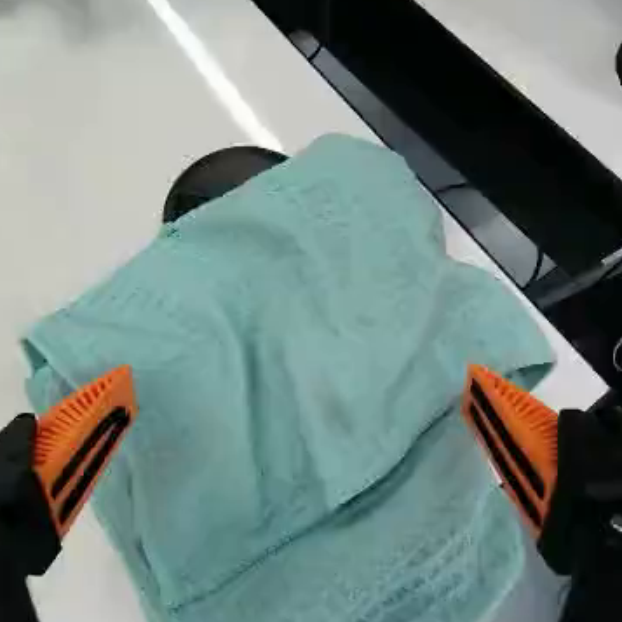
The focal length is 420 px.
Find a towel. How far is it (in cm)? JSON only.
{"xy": [304, 511], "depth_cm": 16.4}
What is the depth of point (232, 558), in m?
0.166
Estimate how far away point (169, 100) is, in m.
0.262
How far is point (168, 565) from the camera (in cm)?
16.3
